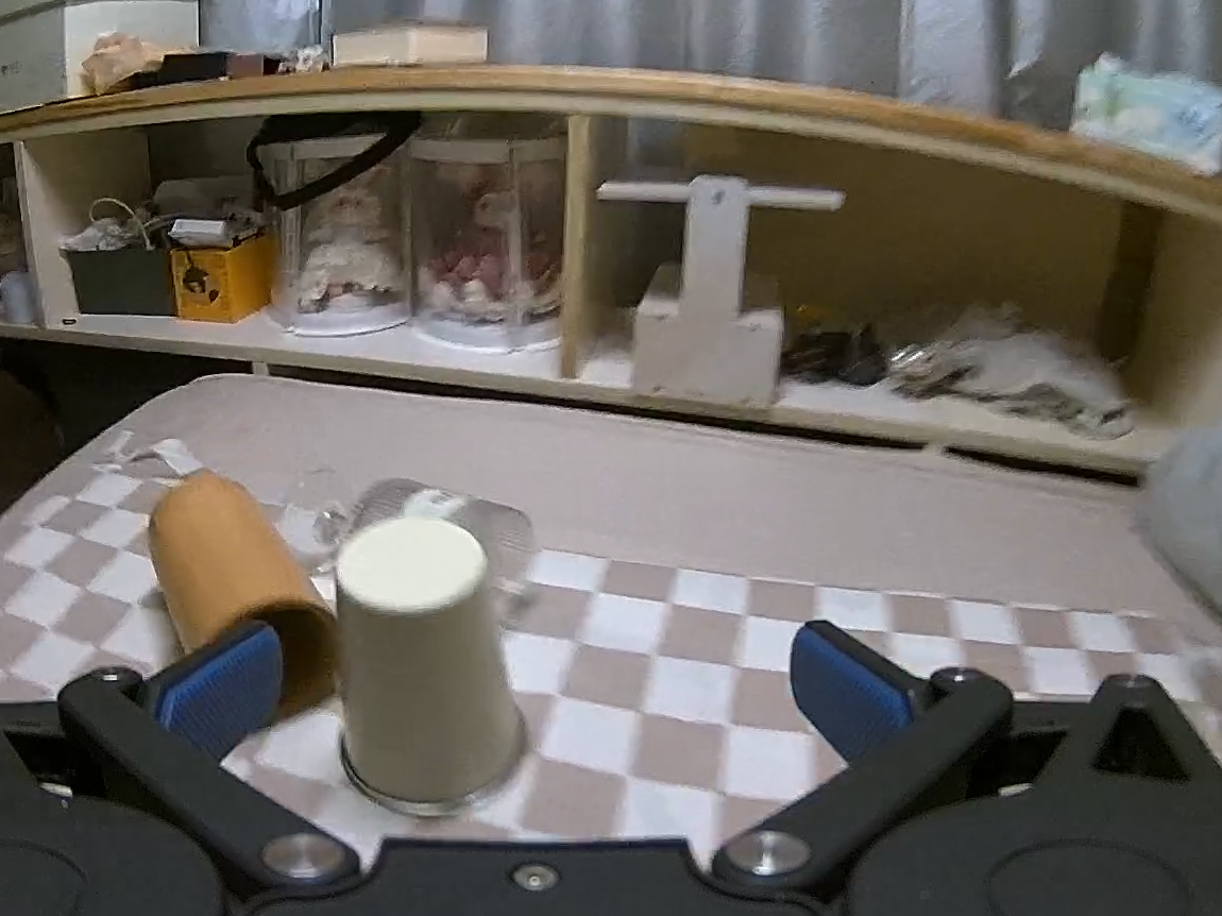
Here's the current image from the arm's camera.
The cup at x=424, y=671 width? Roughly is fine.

65 millimetres.

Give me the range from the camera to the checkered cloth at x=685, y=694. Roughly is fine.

352 millimetres.

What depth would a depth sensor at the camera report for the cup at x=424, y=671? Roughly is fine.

272 millimetres.

